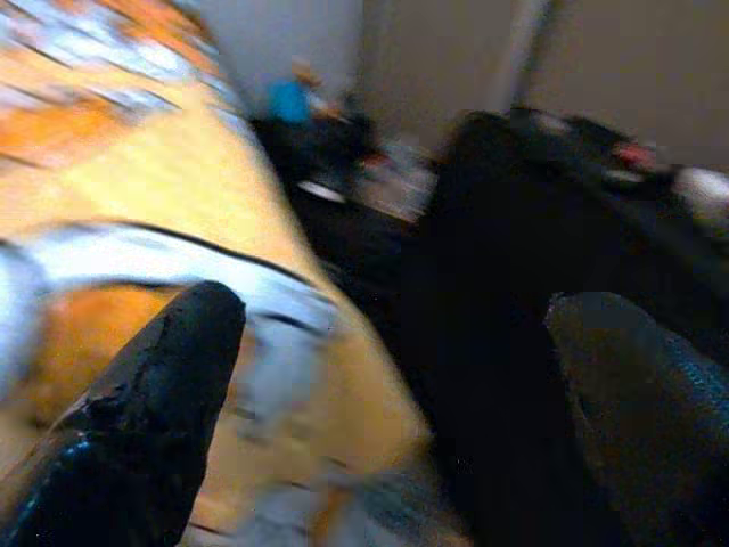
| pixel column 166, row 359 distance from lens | 0.069 meters |
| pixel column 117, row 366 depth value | 0.066 meters |
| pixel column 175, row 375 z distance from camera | 0.069 meters |
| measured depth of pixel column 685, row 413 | 0.063 meters |
